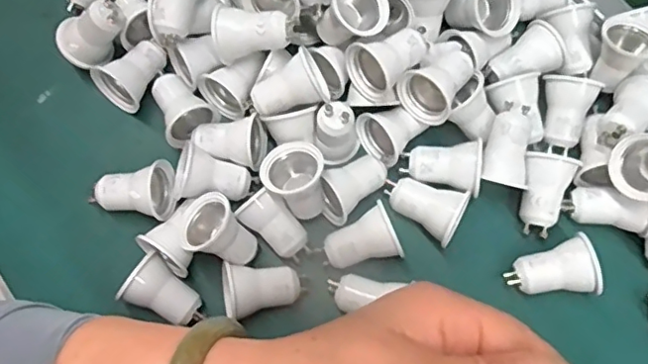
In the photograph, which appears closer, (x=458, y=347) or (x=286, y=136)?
(x=458, y=347)

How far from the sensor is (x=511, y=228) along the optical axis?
0.337 metres

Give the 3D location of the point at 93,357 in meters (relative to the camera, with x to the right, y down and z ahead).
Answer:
(-0.097, 0.074, 0.237)

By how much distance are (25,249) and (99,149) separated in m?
0.072

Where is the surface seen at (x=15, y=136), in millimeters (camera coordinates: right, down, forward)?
(-193, -29, 351)

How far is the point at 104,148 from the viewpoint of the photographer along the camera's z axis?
0.343 metres

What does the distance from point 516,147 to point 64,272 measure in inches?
10.48

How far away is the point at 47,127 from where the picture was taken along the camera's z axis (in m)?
0.351

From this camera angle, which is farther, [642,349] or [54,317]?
[642,349]

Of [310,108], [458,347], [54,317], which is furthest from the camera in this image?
[310,108]

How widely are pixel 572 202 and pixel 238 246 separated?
19.2cm

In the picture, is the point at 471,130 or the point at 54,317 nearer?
the point at 54,317

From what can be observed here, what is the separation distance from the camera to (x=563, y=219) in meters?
0.336

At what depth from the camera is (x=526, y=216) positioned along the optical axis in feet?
1.082

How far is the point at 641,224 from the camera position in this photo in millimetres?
322

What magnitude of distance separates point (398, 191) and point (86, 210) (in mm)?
181

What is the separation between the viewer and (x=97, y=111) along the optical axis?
13.84 inches

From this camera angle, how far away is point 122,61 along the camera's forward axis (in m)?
0.339

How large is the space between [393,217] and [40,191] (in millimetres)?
210

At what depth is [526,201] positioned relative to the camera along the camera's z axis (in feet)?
1.080

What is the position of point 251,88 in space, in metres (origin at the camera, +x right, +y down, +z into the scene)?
(-0.042, -0.054, 0.329)

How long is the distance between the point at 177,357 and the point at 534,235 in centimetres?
21.5

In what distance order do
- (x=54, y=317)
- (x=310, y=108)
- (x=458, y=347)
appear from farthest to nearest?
(x=310, y=108), (x=54, y=317), (x=458, y=347)
